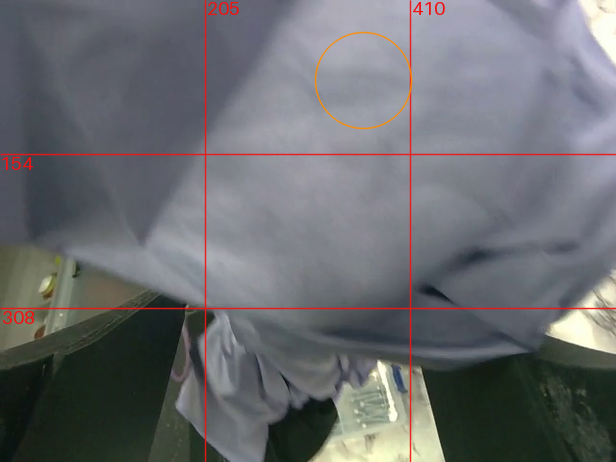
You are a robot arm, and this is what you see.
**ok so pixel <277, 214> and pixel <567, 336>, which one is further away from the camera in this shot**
pixel <567, 336>

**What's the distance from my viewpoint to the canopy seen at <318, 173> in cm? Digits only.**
7.1

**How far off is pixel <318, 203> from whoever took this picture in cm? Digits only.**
7.1

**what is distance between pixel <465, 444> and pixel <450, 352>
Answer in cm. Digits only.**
3.5

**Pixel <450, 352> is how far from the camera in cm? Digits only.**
6.8

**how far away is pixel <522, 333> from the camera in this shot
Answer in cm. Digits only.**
6.5

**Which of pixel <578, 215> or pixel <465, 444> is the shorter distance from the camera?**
pixel <578, 215>

